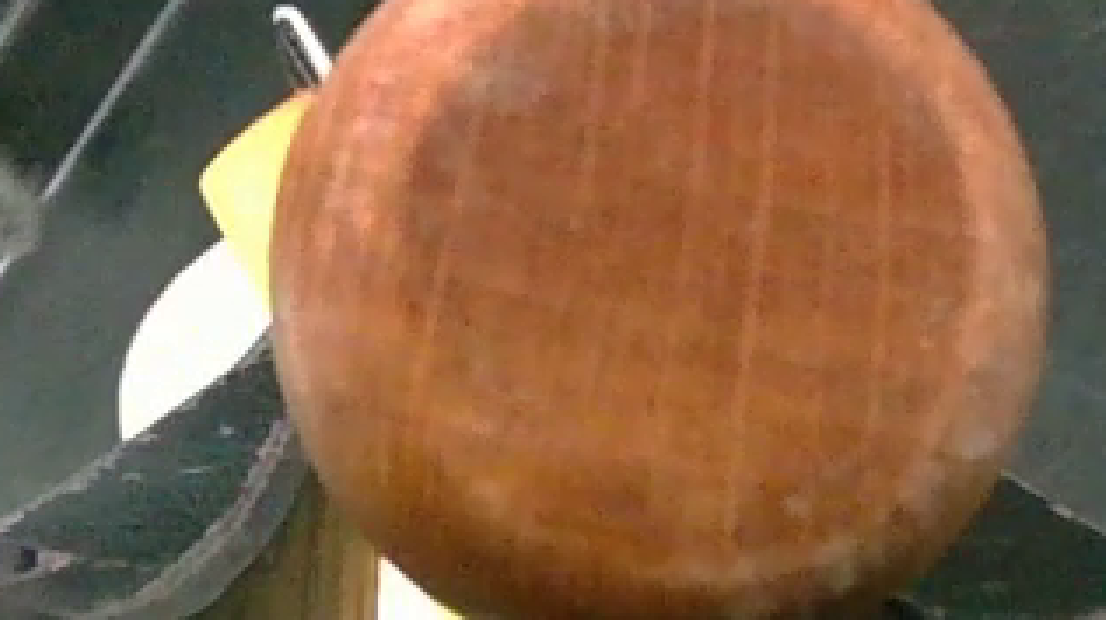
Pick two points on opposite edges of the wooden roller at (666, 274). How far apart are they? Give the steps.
Physical size ≈ 3.9 cm
Edge pixels: (271, 274), (1044, 274)
Apparent size = 1044 - 271 = 773 px
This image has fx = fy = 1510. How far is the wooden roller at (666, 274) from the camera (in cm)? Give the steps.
Distance from the camera = focal length · physical size / apparent size = 1510 · 3.9 / 773 = 7.6 cm
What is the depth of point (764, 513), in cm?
6.7
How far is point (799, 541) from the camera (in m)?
0.07
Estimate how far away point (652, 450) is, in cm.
6.8
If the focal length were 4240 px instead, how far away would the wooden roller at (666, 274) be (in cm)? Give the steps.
Distance from the camera = focal length · physical size / apparent size = 4240 · 3.9 / 773 = 21.4 cm
